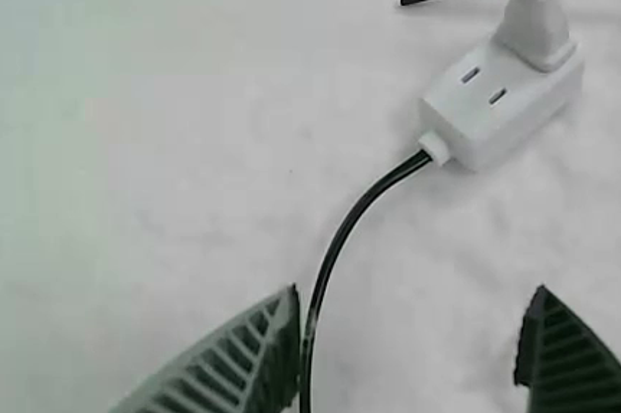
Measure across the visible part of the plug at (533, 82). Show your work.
Actual size ~ 3.4 cm
Opposite edges: (478, 45), (565, 104)
Size in the image = sqrt((565 - 478)**2 + (104 - 45)**2) = 105 px
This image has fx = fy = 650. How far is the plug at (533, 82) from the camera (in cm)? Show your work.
Depth = focal length * actual size / size in the image = 650 * 3.4 / 105 = 21.0 cm
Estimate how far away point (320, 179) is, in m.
0.220
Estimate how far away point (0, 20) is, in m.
0.294
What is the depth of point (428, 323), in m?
0.191
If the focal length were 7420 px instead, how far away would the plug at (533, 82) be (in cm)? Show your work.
Depth = focal length * actual size / size in the image = 7420 * 3.4 / 105 = 240.3 cm
